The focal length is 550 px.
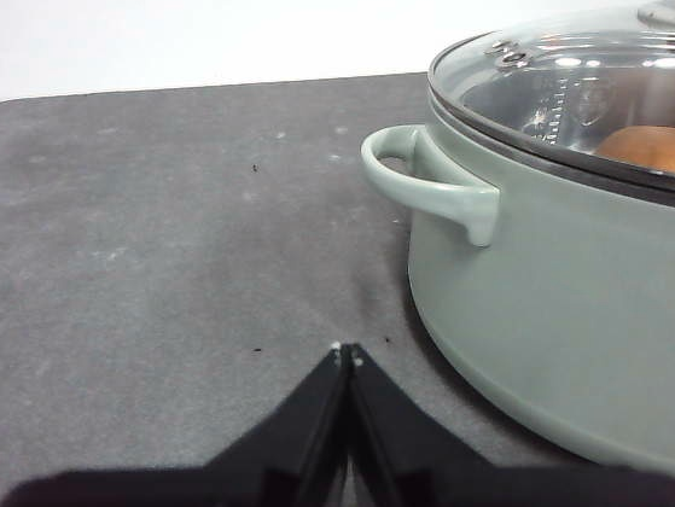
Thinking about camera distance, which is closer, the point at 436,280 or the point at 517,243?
the point at 517,243

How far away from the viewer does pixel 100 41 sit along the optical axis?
27.57 inches

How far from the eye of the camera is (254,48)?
2.412 ft

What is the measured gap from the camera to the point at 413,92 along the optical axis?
2.263 ft

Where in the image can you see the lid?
(591, 81)

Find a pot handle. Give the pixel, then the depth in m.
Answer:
(428, 186), 0.204 m

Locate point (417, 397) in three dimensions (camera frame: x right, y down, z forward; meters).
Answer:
(0.040, 0.073, 0.277)

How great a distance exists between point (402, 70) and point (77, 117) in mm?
431

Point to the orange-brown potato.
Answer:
(663,151)

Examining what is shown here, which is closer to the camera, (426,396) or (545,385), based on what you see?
(545,385)

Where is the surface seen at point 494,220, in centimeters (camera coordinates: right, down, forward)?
(5.8, -1.2, 20.3)

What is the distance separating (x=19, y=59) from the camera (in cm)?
69.6

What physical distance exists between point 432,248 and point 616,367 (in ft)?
0.299

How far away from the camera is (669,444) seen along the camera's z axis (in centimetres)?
19.4

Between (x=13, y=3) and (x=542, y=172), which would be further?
(x=13, y=3)

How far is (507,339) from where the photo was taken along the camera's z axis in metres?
0.221

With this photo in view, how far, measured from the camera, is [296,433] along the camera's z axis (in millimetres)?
88

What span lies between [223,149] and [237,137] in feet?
0.103

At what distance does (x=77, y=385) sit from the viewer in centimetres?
29.2

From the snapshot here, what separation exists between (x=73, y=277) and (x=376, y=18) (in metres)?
0.545
